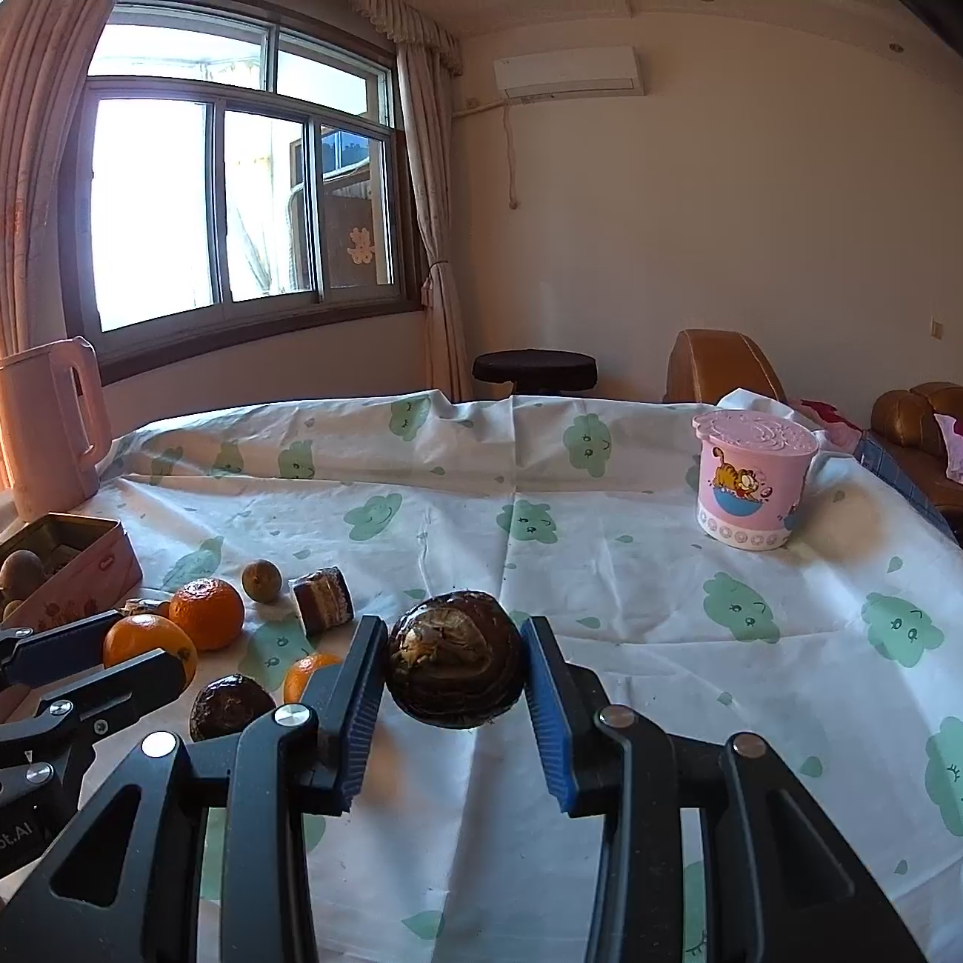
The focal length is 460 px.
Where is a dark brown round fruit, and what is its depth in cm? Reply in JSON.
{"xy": [455, 658], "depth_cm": 10.1}
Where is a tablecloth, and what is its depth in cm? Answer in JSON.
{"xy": [630, 592], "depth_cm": 26.0}
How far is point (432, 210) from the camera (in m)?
1.97
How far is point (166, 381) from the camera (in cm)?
118.2
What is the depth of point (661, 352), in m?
2.12
